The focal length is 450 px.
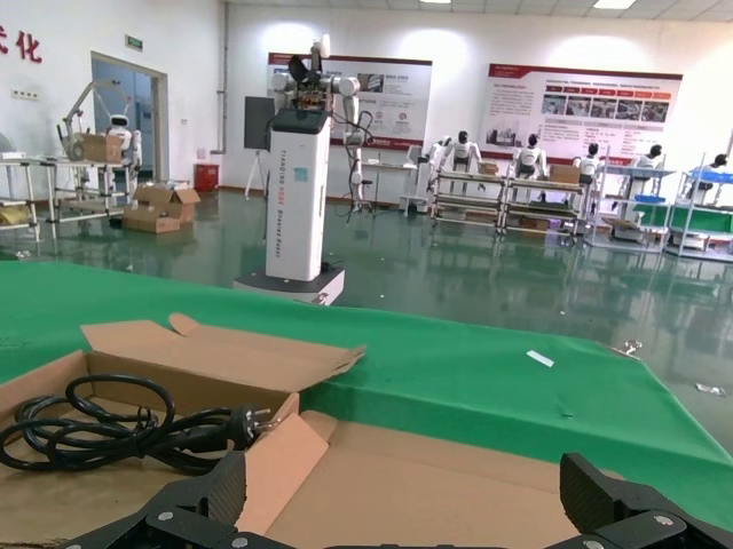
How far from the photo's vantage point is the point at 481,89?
243.56 inches

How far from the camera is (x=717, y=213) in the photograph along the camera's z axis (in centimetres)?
498.5

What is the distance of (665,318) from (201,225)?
4532 millimetres

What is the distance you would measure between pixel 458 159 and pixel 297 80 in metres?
3.967

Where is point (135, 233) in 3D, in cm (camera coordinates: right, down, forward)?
(-234.5, -43.6, 448.5)

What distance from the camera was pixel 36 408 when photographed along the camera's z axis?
1.320 feet

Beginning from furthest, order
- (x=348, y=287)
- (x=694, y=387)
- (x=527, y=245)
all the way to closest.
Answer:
1. (x=527, y=245)
2. (x=348, y=287)
3. (x=694, y=387)

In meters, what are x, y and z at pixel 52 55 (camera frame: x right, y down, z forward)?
(-3.327, -2.332, 4.657)

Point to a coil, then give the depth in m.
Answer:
[104,429], 0.380 m

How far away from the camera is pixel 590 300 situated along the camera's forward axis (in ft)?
11.754

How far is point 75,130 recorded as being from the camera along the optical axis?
15.967 ft

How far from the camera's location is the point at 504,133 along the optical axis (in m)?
6.234

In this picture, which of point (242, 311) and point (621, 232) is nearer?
point (242, 311)

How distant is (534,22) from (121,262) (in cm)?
577.6

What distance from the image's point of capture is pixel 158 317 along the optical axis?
71.8 cm

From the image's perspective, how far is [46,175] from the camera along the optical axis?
14.497 feet

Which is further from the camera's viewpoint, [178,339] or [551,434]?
[178,339]

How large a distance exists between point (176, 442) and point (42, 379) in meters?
0.171
